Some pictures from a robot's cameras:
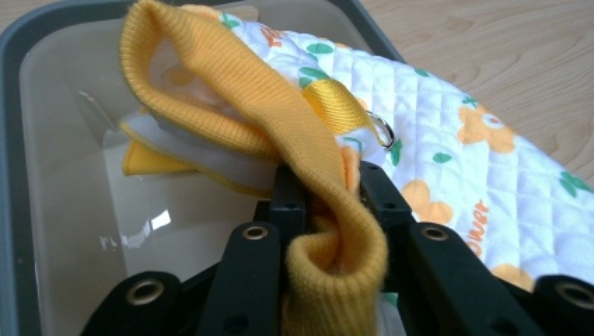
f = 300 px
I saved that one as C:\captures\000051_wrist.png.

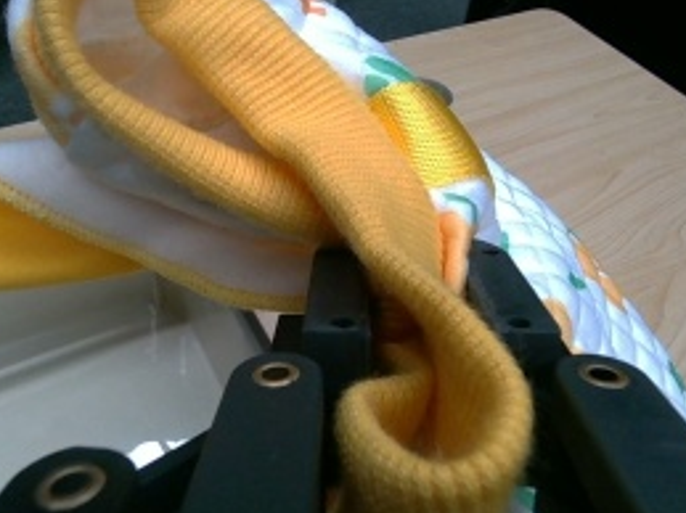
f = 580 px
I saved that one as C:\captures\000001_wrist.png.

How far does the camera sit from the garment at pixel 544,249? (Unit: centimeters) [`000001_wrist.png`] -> 13.6
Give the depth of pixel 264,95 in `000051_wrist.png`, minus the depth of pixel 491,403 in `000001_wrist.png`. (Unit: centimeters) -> 2.2
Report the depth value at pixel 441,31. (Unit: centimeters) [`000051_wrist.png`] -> 33.4
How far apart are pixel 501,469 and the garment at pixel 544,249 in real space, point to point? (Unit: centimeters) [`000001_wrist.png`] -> 8.4
